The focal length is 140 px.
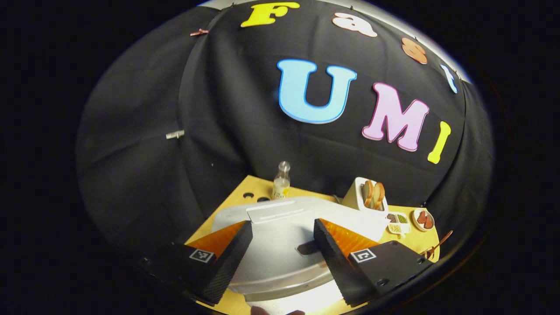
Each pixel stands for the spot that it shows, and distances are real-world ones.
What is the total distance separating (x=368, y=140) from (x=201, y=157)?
0.867 m

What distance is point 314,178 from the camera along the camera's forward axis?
660mm

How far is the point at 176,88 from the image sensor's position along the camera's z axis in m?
0.469

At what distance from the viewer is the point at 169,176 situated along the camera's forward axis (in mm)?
591

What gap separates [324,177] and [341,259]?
0.608m

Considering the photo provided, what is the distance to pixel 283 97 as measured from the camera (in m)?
0.520

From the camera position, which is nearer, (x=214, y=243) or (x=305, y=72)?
(x=214, y=243)

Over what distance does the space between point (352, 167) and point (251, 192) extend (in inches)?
19.01

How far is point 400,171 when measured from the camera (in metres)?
0.527

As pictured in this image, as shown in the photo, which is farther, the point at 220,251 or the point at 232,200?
the point at 232,200

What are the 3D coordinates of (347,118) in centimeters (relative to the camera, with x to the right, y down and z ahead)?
(27.6, -19.6, 50.8)

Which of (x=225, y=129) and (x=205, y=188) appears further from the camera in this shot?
(x=205, y=188)

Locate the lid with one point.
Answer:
(280, 249)

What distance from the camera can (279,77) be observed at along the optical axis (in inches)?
18.92

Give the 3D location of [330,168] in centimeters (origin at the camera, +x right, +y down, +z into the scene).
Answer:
(23.2, 4.5, 62.1)

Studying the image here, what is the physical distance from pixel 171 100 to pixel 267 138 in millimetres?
553

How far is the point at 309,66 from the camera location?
0.437m

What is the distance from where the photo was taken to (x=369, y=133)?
510mm
